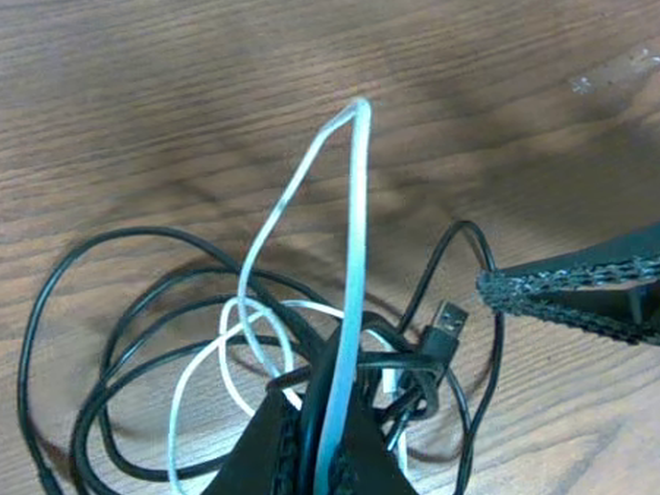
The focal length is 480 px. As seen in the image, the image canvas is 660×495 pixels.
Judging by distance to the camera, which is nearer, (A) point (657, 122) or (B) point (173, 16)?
(B) point (173, 16)

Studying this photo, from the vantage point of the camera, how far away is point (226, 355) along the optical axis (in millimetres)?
269

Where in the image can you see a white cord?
[356, 239]

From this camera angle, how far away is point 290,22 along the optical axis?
0.31 m

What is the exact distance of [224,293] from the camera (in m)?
0.28

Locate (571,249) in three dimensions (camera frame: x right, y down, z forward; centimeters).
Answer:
(16.4, 0.2, 32.8)

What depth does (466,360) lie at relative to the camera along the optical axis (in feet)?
0.98

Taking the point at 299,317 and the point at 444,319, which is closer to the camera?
the point at 299,317

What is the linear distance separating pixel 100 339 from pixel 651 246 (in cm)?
25.9

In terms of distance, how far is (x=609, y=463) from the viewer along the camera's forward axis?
30.8cm

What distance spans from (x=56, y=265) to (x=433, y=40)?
0.28 metres

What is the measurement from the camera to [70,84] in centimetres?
27.9

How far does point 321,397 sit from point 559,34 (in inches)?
14.54

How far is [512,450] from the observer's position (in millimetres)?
297

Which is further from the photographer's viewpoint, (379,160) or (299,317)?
(379,160)

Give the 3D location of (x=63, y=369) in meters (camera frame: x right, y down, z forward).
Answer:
(-0.147, 0.067, 0.254)

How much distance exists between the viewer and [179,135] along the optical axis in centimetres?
28.7

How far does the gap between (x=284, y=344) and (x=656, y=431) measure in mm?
257
